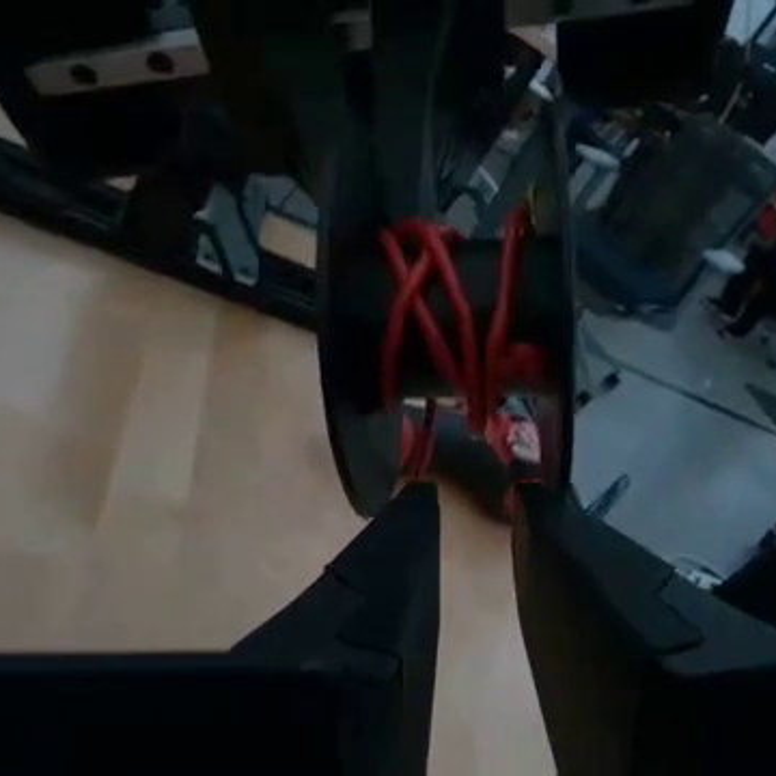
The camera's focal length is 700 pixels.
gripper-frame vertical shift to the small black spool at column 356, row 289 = 0.031 meters up
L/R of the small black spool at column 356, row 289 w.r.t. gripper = left
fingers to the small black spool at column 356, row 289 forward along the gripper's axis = 0.016 meters
